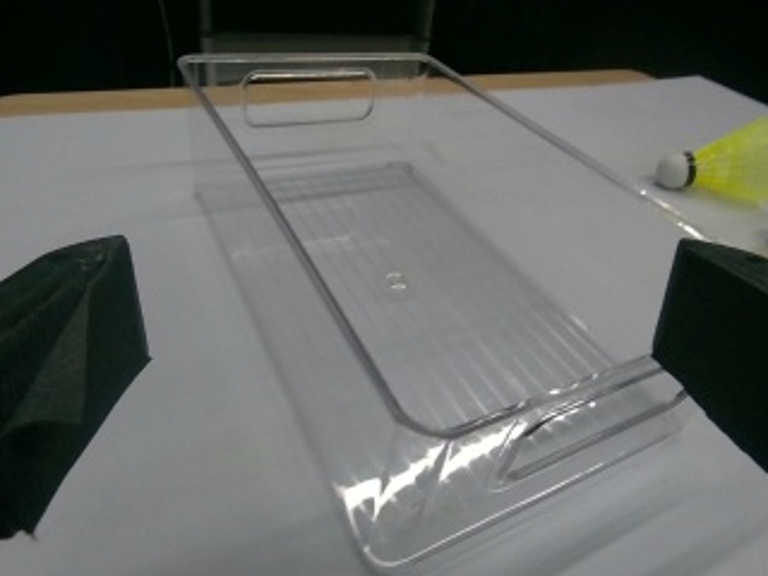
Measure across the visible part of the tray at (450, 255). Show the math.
Actual size ≈ 17.0 cm
Edge pixels: (262, 333), (609, 173)
Apparent size = √((609 − 262)² + (333 − 173)²) = 382 px
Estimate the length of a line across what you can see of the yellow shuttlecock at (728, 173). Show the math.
Actual size ≈ 4.9 cm
Edge pixels: (716, 141), (739, 199)
Apparent size = √((739 − 716)² + (199 − 141)²) = 62 px
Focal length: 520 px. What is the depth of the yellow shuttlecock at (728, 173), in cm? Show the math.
Distance from the camera = focal length × actual size ÷ apparent size = 520 × 4.9 ÷ 62 = 41.1 cm
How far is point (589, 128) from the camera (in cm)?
50.3
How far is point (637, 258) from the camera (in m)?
0.324
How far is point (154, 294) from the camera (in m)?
0.245
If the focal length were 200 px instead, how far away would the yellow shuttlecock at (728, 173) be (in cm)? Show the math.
Distance from the camera = focal length × actual size ÷ apparent size = 200 × 4.9 ÷ 62 = 15.8 cm
